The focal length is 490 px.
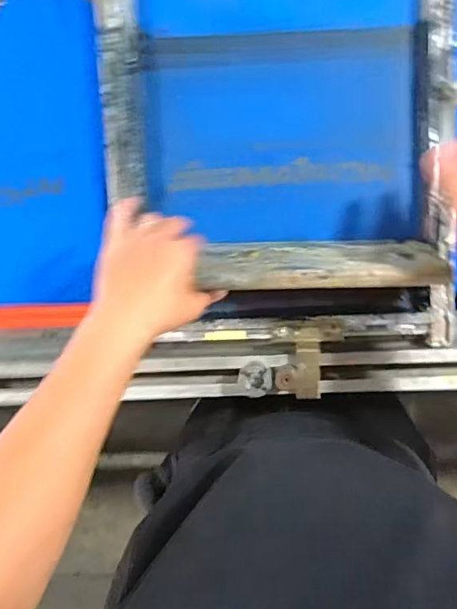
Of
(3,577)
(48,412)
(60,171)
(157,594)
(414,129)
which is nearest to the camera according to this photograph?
(157,594)

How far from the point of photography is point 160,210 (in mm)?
606

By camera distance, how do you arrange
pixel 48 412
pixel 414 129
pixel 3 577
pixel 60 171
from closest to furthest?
pixel 3 577 < pixel 48 412 < pixel 414 129 < pixel 60 171

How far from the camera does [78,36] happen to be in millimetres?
604

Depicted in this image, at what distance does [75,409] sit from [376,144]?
1.409 feet

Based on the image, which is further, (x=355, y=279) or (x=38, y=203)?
(x=38, y=203)

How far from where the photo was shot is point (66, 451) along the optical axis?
14.63 inches

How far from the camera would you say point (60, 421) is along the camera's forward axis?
1.226 ft

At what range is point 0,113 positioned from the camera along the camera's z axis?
2.111 ft

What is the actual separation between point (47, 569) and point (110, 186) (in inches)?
15.70

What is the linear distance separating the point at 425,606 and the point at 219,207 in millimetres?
468

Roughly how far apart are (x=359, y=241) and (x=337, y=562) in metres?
0.377

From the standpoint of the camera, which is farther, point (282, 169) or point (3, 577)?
point (282, 169)

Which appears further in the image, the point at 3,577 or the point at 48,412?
the point at 48,412

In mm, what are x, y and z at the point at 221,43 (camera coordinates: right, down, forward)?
(-5, -303, 576)

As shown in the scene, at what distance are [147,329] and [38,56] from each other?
0.409 metres

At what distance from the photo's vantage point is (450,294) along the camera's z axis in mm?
555

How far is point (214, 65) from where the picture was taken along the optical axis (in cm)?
57.5

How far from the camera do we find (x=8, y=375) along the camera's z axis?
0.656 m

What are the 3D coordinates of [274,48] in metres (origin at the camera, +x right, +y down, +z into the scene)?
(0.055, -0.293, 0.563)

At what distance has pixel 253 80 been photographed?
0.569 meters

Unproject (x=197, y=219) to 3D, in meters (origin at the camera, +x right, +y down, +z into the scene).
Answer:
(-0.035, -0.104, 0.610)

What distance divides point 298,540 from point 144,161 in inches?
17.84
